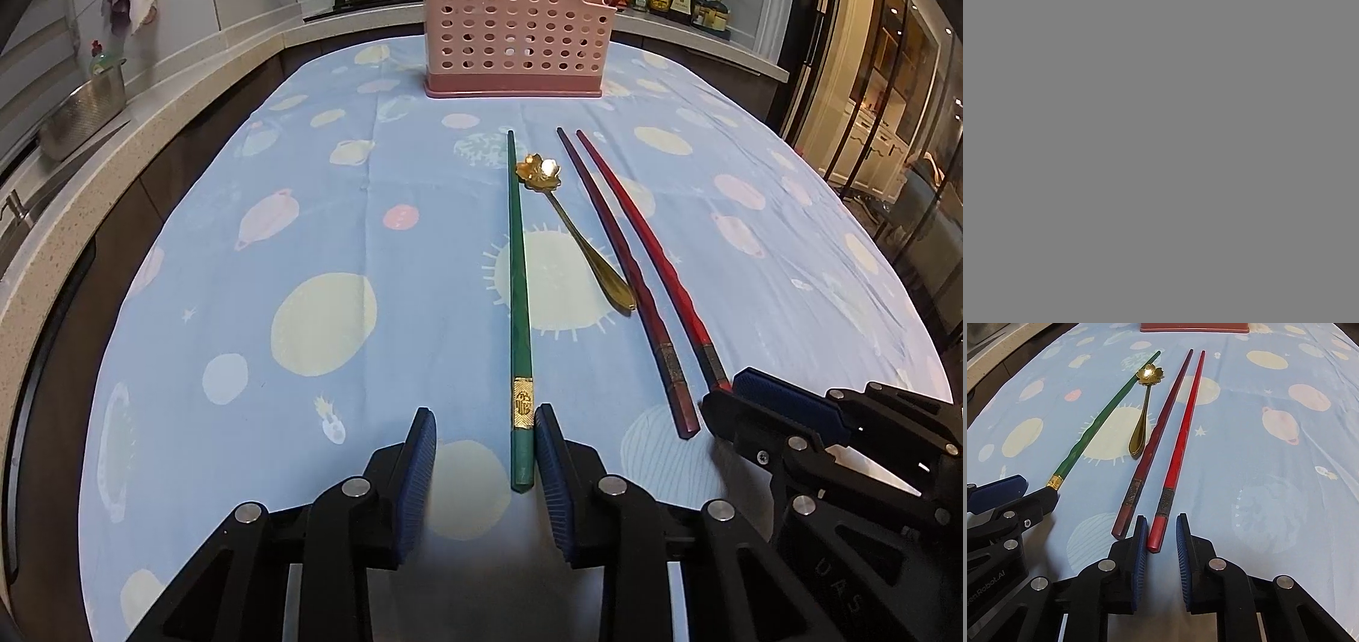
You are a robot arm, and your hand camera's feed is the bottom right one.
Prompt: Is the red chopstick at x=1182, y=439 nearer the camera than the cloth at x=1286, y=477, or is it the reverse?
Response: The cloth is the nearer one.

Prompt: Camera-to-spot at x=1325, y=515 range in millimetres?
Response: It's roughly 118 mm from the lens.

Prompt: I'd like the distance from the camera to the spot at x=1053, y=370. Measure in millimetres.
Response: It's roughly 269 mm from the lens.

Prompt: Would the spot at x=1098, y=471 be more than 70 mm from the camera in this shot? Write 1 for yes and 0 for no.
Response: 1

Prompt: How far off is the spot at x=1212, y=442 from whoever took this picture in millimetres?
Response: About 161 mm from the camera.

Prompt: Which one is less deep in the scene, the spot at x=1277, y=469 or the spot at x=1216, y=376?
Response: Closer: the spot at x=1277, y=469

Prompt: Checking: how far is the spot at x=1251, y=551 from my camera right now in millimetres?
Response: Somewhere near 115 mm.

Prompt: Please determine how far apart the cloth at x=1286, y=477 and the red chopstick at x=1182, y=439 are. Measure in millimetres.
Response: About 81 mm, straight-line.

